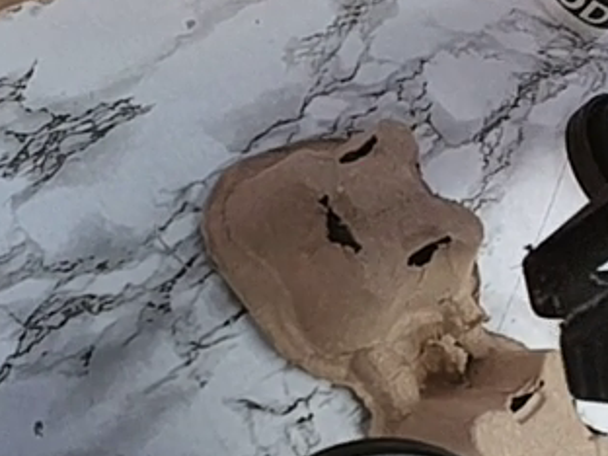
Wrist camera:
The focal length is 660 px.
> What is the depth value of the spot at x=581, y=283 (cm)?
The spot at x=581, y=283 is at a depth of 13.5 cm.
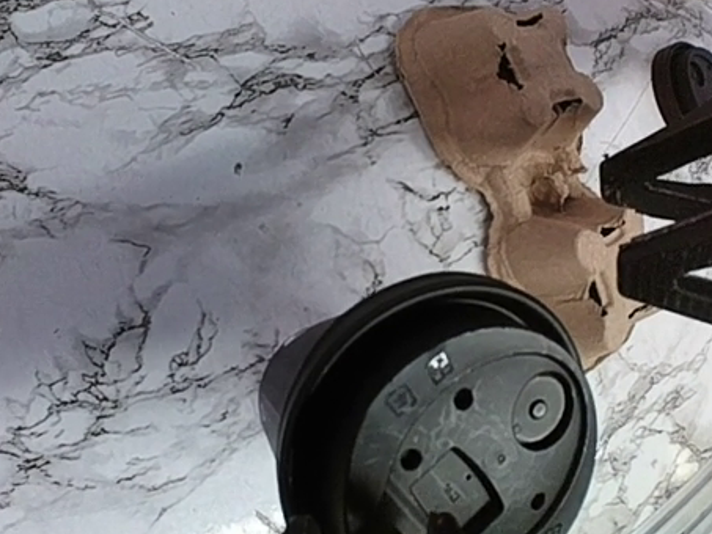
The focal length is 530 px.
> What is the depth value of the spot at x=200, y=401 (cm)?
The spot at x=200, y=401 is at a depth of 20.8 cm.
